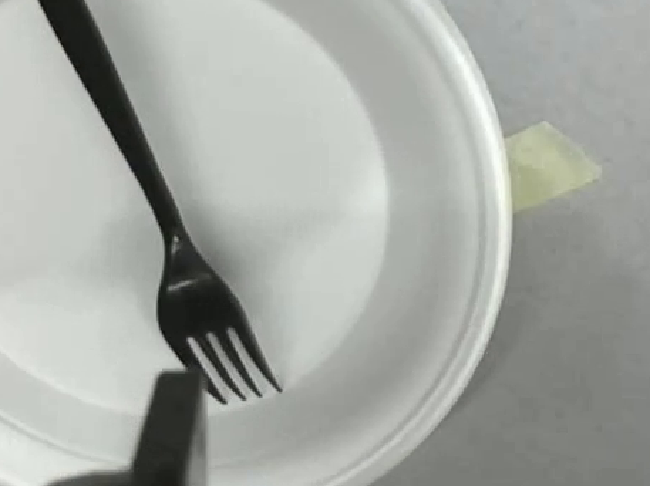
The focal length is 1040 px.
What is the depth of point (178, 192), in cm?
32.9
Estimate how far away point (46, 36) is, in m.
0.31
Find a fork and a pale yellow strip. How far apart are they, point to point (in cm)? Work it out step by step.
Fork: at (202, 323), depth ≈ 33.5 cm
Pale yellow strip: at (551, 166), depth ≈ 31.9 cm
Offset in the image plane ≈ 11.8 cm
Depth offset = 33.5 − 31.9 = 1.6 cm
Total distance = √(offset in the image plane² + depth offset²) = √(11.8² + 1.6²) = 11.9 cm
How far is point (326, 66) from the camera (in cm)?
30.7
